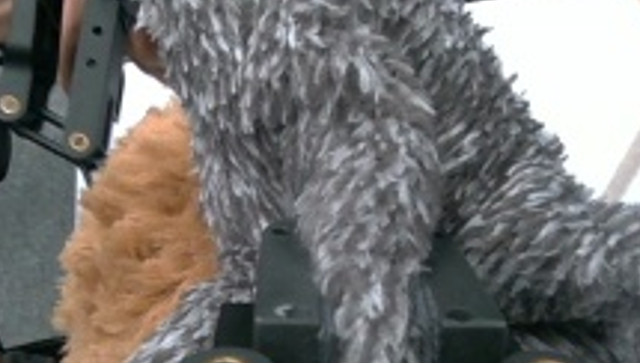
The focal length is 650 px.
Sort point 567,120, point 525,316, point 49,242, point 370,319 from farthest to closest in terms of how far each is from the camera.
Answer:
1. point 49,242
2. point 567,120
3. point 525,316
4. point 370,319

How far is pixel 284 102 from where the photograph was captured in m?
0.098

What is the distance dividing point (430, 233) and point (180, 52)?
5.0 centimetres

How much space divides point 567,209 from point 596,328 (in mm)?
19

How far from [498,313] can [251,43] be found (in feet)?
0.177

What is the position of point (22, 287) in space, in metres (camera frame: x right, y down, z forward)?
(-0.585, 0.207, 1.224)

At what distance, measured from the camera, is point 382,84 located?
0.095 meters

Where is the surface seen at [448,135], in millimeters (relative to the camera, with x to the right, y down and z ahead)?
(22, -8, 113)

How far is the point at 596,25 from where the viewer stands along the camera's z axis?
58.5 cm

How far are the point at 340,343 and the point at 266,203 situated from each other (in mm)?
35

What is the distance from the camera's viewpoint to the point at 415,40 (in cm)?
11.4

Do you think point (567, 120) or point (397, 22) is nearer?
point (397, 22)

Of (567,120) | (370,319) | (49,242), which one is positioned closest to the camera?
(370,319)

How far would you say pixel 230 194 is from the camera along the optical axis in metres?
0.109

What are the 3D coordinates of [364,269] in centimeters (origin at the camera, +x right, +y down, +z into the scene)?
(0.6, 1.1, 8.2)

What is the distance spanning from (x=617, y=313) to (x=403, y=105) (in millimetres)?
44

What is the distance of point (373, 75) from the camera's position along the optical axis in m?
0.095

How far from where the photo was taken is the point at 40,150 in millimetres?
1463

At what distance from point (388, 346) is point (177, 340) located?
0.039 meters

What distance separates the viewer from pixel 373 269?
3.23 inches

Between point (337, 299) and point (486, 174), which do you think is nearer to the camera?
point (337, 299)

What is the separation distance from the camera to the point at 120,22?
0.617 feet
